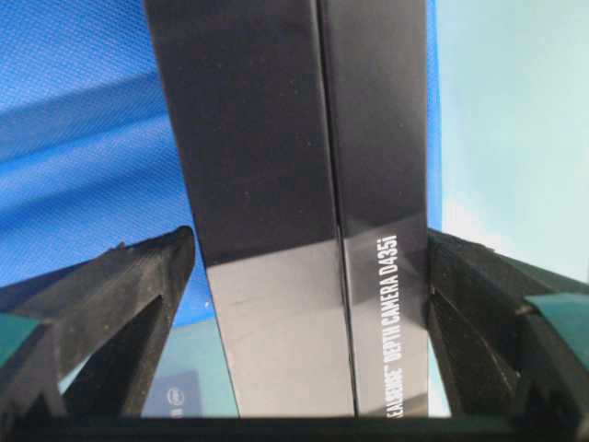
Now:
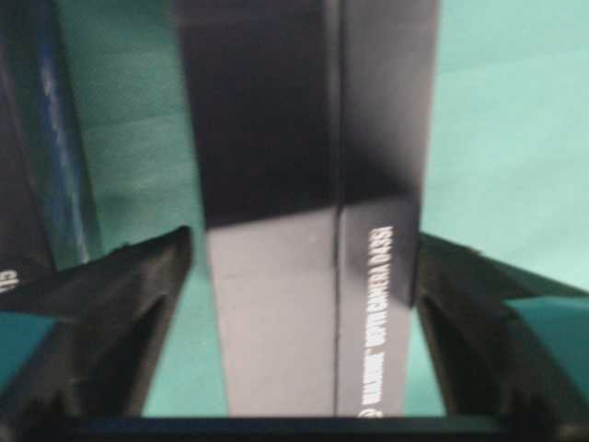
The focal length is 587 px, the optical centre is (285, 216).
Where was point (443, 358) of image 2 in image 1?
on the gripper
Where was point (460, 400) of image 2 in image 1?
on the gripper
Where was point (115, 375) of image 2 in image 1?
on the gripper
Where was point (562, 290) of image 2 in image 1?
on the gripper
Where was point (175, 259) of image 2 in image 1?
on the gripper
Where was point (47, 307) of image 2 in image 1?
on the gripper
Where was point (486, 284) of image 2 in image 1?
on the gripper
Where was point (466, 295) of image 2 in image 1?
on the gripper
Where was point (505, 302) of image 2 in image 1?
on the gripper
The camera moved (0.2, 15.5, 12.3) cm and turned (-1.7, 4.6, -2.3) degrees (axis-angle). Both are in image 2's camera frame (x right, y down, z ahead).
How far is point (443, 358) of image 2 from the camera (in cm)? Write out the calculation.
In image 1: it moves with the camera, so can't triangulate
Depth by eye ≈ 13.2 cm
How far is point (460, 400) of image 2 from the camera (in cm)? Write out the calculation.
In image 1: it moves with the camera, so can't triangulate
Depth by eye ≈ 12.4 cm
